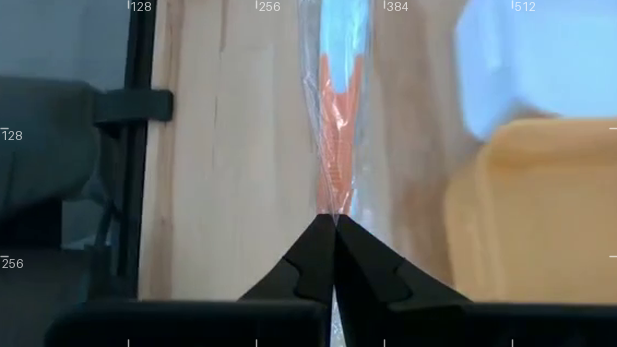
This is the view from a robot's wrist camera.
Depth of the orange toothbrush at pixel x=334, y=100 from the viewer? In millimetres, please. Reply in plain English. The orange toothbrush at pixel x=334, y=100 sits about 108mm away.
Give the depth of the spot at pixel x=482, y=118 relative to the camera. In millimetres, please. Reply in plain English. I'd say 284mm.
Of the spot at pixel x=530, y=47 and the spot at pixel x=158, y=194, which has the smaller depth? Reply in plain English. It looks like the spot at pixel x=158, y=194 is nearer.
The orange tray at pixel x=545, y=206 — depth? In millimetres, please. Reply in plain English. Somewhere near 271mm.
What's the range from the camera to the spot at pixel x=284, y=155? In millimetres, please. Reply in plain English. Close to 268mm.
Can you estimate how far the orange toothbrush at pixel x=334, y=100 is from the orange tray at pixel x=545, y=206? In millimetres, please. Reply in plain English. roughly 241mm
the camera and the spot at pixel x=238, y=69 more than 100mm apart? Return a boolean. true
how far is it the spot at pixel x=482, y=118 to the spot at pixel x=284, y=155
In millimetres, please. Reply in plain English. Just about 159mm.
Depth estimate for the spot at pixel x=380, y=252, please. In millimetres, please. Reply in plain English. Depth: 78mm.
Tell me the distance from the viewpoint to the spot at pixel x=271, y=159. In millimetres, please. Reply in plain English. Somewhere near 266mm.
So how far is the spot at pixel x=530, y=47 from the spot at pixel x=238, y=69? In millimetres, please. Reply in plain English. approx 243mm
